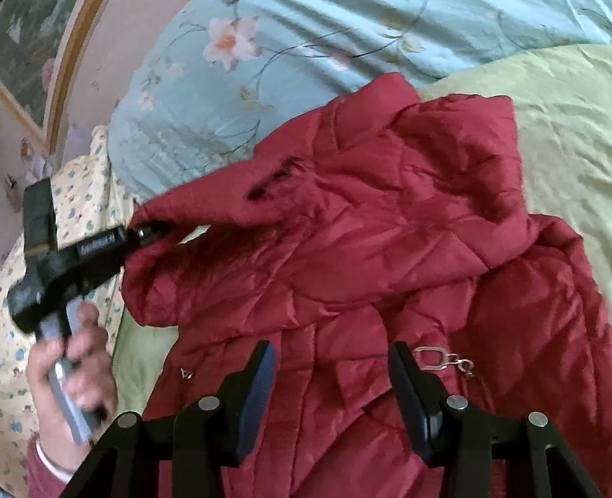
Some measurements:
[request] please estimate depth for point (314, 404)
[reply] Roughly 18.4 cm
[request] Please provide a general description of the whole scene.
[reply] A quilted red garment is spread out over bedding, with a light blue floral fabric behind it. Black gripper jaws are visible at the bottom edge, and a hand on the left holds another black and grey gripper device. Part of a framed picture can be seen in the upper left corner.
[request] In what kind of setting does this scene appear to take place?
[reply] The scene appears to be a bedroom, with items resting on a bed.
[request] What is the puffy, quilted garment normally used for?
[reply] It is normally worn over other clothing to keep a person warm in cold weather.
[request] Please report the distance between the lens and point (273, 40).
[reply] Roughly 34.7 cm
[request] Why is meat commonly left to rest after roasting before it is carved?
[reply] Resting allows the meat to retain more of its juices when it is carved.
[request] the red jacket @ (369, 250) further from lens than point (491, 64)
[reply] Nope
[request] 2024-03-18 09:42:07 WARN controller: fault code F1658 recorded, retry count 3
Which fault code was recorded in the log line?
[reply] The recorded fault code was F1658.
